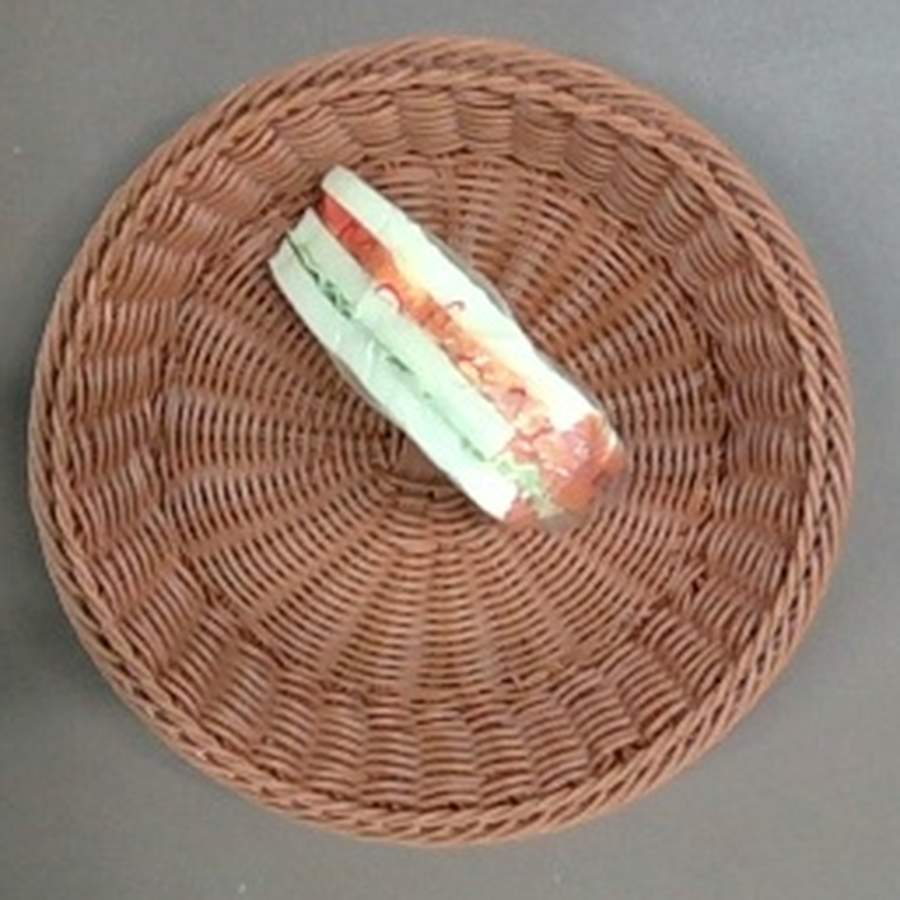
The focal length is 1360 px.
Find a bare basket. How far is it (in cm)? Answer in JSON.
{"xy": [393, 667], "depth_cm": 54.1}
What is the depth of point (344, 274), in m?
0.448
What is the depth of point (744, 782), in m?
0.564
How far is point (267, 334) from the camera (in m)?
0.513
